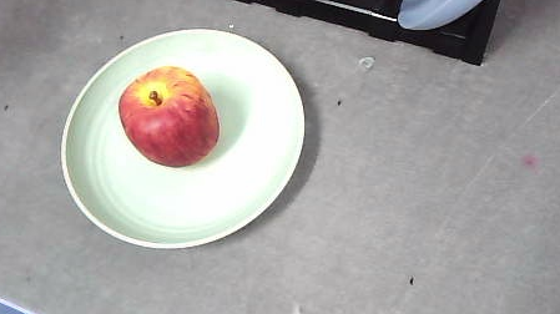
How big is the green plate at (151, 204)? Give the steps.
Real size ≈ 19.9 cm
Edges: (71, 195), (293, 84)
Apparent size = sqrt((293 - 71)^2 + (195 - 84)^2) = 248 px
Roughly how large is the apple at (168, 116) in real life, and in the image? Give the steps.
Real size ≈ 7.4 cm
Edges: (142, 76), (198, 160)
Apparent size = sqrt((198 - 142)^2 + (160 - 76)^2) = 101 px
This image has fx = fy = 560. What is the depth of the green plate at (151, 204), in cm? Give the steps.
Depth = focal length * real size / apparent size = 560 * 19.9 / 248 = 44.9 cm
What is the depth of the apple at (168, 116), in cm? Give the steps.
Depth = focal length * real size / apparent size = 560 * 7.4 / 101 = 41.0 cm
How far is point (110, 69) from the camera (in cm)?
48.6
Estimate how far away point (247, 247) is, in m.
0.443
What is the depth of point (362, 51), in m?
0.494
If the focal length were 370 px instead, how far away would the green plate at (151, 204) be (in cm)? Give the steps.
Depth = focal length * real size / apparent size = 370 * 19.9 / 248 = 29.7 cm
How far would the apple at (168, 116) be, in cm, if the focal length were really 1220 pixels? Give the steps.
Depth = focal length * real size / apparent size = 1220 * 7.4 / 101 = 89.4 cm
